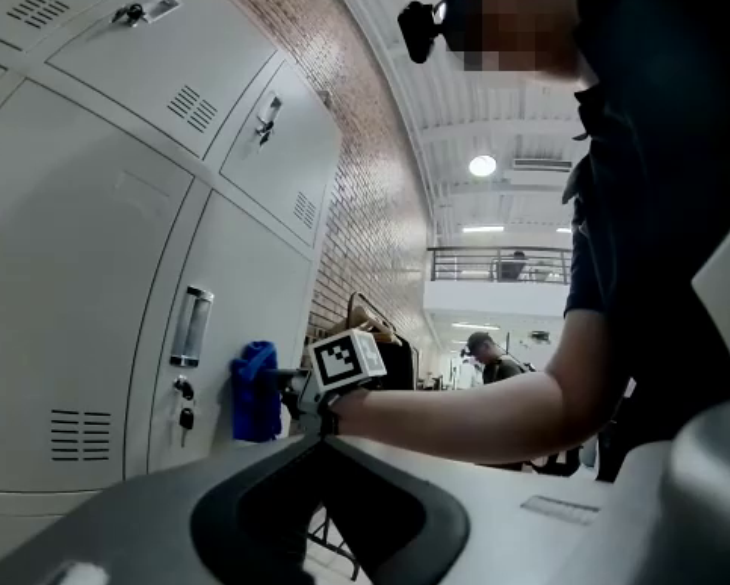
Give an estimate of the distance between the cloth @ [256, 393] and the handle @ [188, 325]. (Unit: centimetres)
14.8 centimetres
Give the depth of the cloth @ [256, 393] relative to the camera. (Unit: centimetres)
30.1 centimetres
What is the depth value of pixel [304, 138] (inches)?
19.4 inches
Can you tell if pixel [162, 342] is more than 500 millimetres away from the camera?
no
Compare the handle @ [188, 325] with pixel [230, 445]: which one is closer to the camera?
the handle @ [188, 325]
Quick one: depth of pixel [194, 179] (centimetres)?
24.7 centimetres
